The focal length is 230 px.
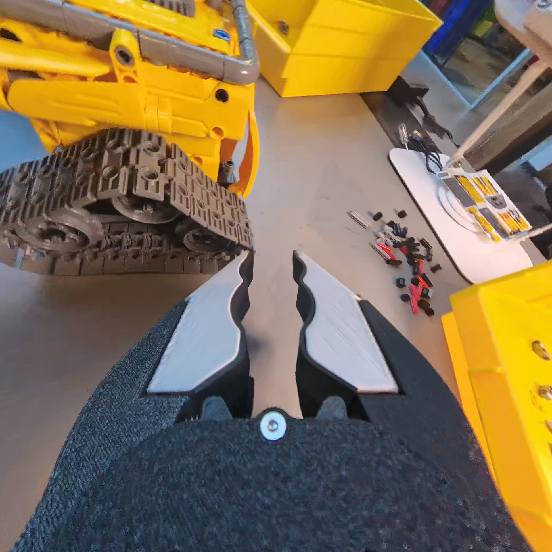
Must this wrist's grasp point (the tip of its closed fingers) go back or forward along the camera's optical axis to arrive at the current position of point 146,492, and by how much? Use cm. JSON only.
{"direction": "back", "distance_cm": 11.1}

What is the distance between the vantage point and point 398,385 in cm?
6.4

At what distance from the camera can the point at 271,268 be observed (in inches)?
7.54

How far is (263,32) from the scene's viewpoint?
26.6 centimetres

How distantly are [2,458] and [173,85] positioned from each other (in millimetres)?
177

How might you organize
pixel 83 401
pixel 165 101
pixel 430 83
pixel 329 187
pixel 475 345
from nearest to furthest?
pixel 165 101
pixel 83 401
pixel 475 345
pixel 329 187
pixel 430 83

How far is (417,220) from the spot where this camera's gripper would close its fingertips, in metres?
0.230

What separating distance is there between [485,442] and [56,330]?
0.293m

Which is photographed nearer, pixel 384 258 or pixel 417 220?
pixel 384 258

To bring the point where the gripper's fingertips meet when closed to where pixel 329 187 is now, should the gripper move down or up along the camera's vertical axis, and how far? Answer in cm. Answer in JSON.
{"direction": "up", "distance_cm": 8.5}

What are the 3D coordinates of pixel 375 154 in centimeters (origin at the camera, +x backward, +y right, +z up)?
(-32.6, 14.1, 17.2)

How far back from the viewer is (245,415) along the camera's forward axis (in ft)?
0.461

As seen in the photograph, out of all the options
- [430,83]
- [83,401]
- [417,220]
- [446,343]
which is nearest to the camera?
[83,401]

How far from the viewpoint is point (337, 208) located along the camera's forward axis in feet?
0.822

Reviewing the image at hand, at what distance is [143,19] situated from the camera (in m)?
0.080

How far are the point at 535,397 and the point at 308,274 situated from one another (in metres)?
0.261

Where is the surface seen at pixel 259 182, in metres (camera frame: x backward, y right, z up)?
(-0.229, -0.016, 0.093)

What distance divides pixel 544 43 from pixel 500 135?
7.762 ft

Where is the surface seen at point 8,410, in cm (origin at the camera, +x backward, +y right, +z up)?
(-11.0, -12.7, -6.4)

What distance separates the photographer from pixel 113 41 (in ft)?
0.250

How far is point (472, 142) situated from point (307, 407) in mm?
401

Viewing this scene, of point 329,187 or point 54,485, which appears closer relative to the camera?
point 54,485

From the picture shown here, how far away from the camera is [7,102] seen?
0.274ft

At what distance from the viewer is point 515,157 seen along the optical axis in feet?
4.726

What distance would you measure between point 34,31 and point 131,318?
0.414 ft

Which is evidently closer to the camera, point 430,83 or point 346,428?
point 346,428

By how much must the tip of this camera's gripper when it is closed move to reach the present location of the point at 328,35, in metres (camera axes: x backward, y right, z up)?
(-0.106, 0.058, 0.255)
